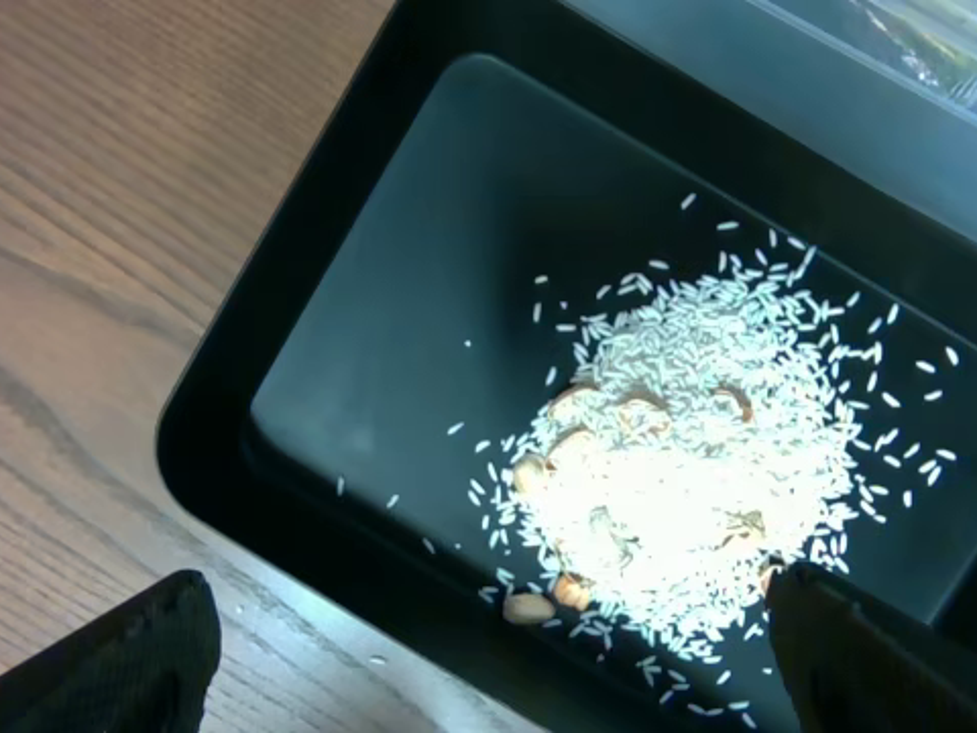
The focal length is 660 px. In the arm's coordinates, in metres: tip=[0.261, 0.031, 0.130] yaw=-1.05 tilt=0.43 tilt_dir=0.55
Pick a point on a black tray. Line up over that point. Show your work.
Black tray: at (560, 131)
Where the gripper would land: (489, 454)
Gap right in the picture ≈ 0.023 m
Gap up in the picture ≈ 0.112 m
Picture right, in the arm's axes = (cos(yaw), sin(yaw)) = (cos(-1.05), sin(-1.05)) = (0.498, -0.867)
Picture up, in the arm's axes = (-sin(yaw), cos(yaw)) = (0.867, 0.498)
Move = gap right · picture right + gap up · picture up = 0.023 · (0.498, -0.867) + 0.112 · (0.867, 0.498) = (0.109, 0.036) m
Target = tip + move = (0.261, 0.031) + (0.109, 0.036) = (0.370, 0.067) m
Distance to move = √(0.109² + 0.036²) = 0.115 m
Lined up before the move (within 0.02 m)? 0.115 ≥ 0.02, so no
